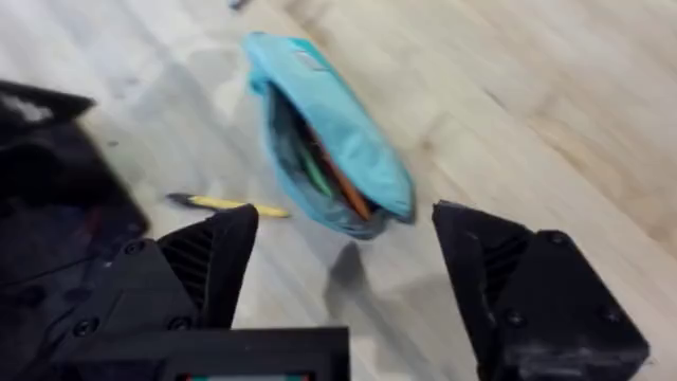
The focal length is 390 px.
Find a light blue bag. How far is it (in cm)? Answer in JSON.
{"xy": [302, 89], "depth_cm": 34.7}
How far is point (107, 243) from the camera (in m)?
0.45
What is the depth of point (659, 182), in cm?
35.7
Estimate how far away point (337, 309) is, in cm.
39.6
